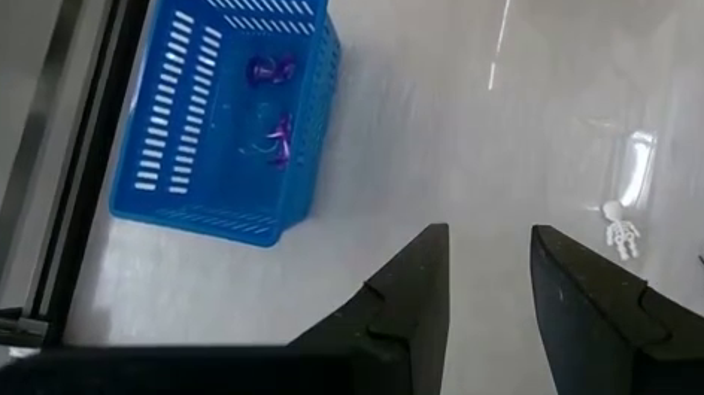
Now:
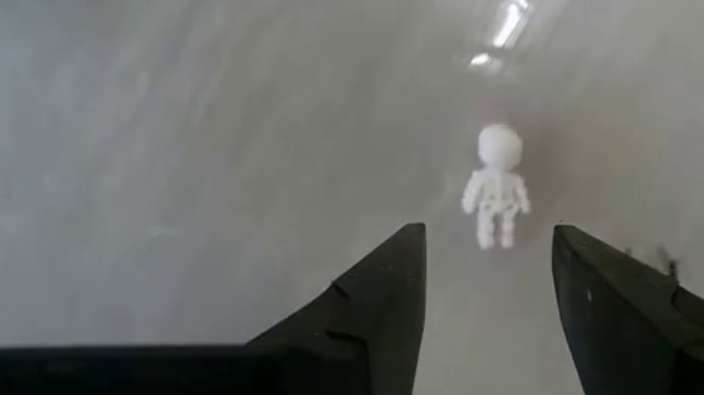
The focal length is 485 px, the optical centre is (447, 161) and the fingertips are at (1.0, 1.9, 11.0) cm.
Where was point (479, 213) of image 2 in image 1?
[616, 244]
